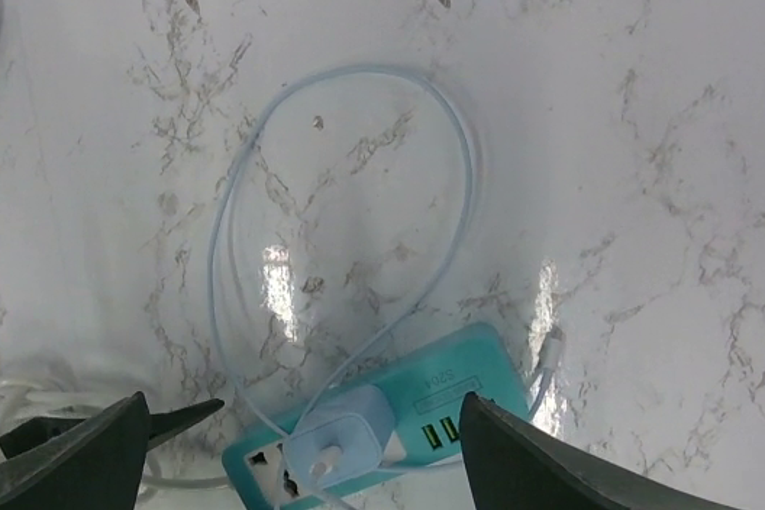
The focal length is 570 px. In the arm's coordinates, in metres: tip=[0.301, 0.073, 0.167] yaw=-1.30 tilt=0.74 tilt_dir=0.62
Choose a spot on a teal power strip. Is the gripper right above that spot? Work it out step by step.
Teal power strip: pixel (425, 384)
Going straight down, the gripper lands at: (394, 320)
Offset right in the image ≈ 0.019 m
Offset up in the image ≈ -0.025 m
Image right, in the arm's axes = (cos(yaw), sin(yaw)) = (cos(-1.30), sin(-1.30)) = (0.267, -0.964)
Image up, in the arm's axes = (-sin(yaw), cos(yaw)) = (0.964, 0.267)
Move = offset right · image right + offset up · image up = 0.019 · (0.267, -0.964) + (-0.025) · (0.964, 0.267) = (-0.019, -0.025) m
New position = tip + move = (0.301, 0.073) + (-0.019, -0.025) = (0.282, 0.048) m
Distance to move = √((-0.019)² + (-0.025)²) = 0.031 m
Lined up (within 0.02 m)? 0.031 ≥ 0.02, so no
